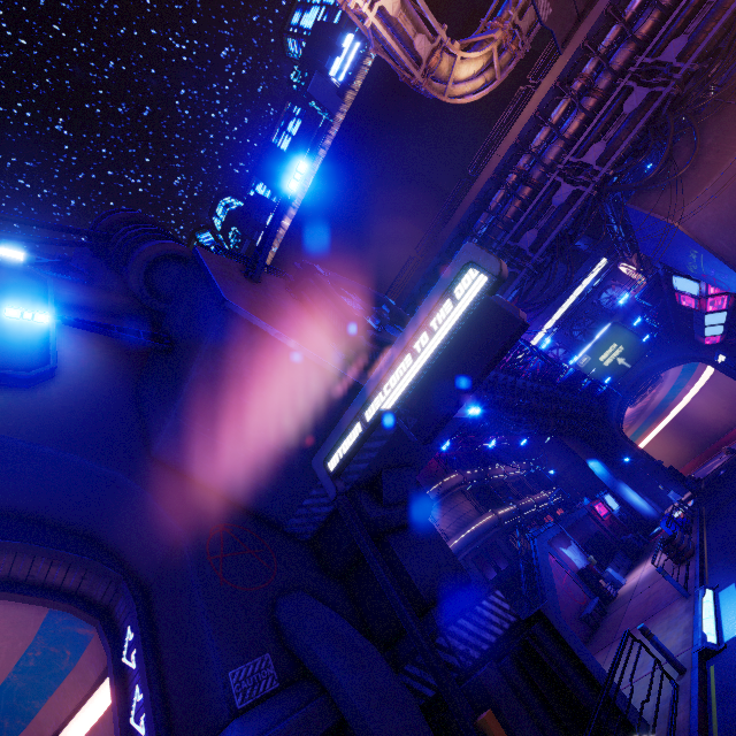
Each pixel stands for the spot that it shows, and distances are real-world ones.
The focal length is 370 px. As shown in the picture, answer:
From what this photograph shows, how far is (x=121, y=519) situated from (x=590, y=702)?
11.5 meters

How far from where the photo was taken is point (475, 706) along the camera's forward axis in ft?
21.1

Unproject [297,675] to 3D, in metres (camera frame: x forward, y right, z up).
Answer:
(7.64, -1.47, -6.38)

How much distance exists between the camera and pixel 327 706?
6.84 m

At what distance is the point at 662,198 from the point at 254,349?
23080 millimetres

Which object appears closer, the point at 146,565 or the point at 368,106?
the point at 146,565

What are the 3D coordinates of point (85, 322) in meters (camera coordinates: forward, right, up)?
(8.86, -6.80, 1.09)

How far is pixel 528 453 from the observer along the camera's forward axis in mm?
51281

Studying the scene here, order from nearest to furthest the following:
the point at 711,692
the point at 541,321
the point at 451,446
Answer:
the point at 711,692 → the point at 451,446 → the point at 541,321

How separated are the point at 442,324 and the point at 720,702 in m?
9.34

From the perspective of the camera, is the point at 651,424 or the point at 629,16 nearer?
the point at 629,16

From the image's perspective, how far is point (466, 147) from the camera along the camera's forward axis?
259ft

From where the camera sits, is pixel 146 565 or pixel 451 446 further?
pixel 451 446

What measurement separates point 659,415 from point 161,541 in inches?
3177

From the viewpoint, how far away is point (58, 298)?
12.6 metres

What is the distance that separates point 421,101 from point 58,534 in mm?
80479

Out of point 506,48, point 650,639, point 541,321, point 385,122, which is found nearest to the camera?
point 650,639

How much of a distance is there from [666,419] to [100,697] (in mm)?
82569

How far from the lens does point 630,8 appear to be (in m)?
17.9

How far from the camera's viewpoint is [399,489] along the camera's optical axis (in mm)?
10398

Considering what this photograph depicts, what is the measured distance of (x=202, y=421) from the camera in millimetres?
9328

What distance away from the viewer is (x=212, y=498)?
9.88m

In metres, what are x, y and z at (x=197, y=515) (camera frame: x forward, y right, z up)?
(9.24, -4.29, -3.71)
